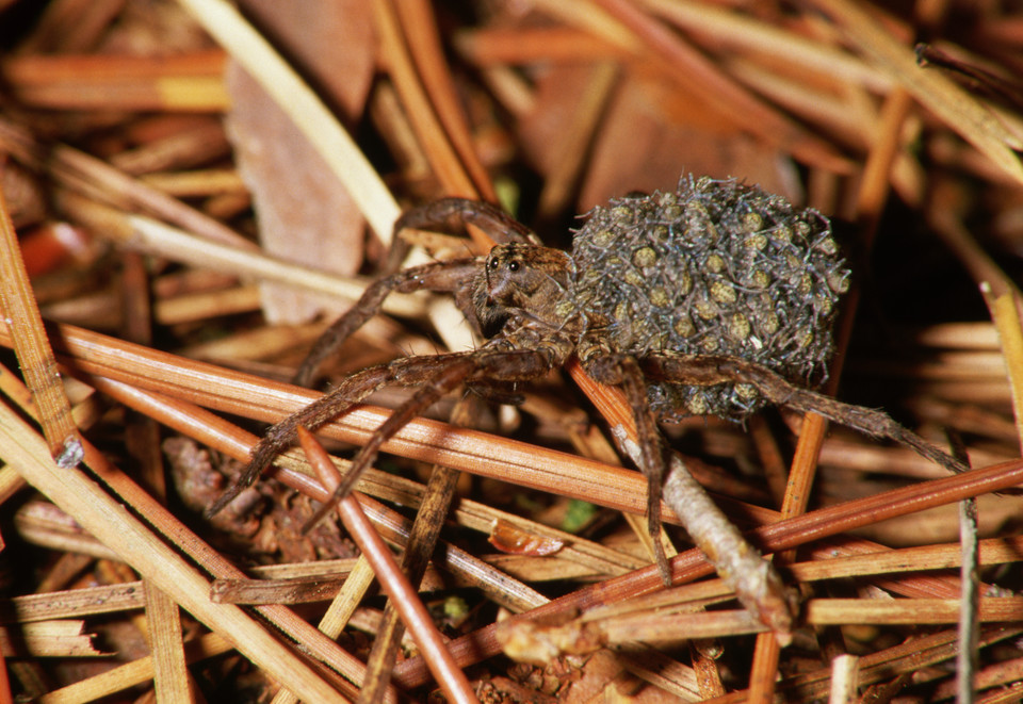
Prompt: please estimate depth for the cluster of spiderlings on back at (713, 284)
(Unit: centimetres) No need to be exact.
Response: About 5 cm.

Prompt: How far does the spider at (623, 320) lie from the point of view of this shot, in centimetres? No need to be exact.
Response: Maybe 5 cm.

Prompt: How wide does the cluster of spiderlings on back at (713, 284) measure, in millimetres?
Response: The cluster of spiderlings on back at (713, 284): about 13 mm.

